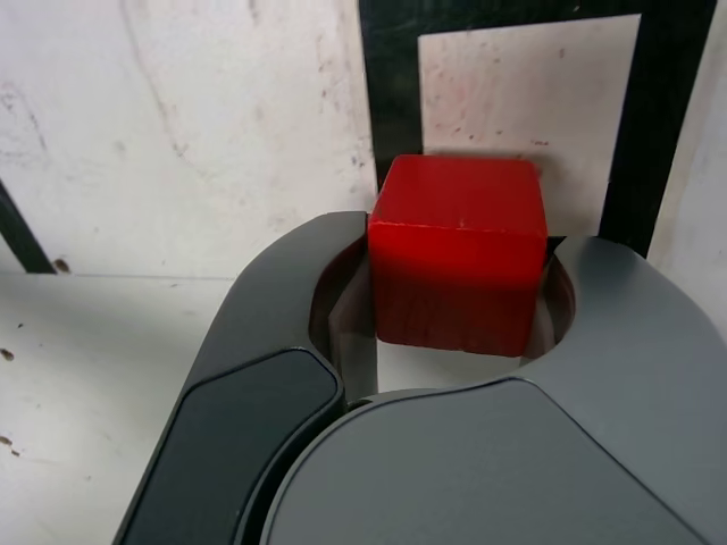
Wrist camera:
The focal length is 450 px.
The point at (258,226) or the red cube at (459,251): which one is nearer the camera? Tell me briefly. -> Going with the red cube at (459,251).
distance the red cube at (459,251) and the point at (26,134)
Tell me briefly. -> About 0.190 m.
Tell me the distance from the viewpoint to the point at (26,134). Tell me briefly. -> It's about 0.184 m away.
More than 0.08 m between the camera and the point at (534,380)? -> nope
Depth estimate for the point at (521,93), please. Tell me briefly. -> Estimated at 0.141 m.
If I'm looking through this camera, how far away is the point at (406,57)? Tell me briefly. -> Looks like 0.141 m.
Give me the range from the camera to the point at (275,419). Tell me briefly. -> I'd estimate 0.066 m.
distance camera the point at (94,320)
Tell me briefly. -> Roughly 0.245 m.
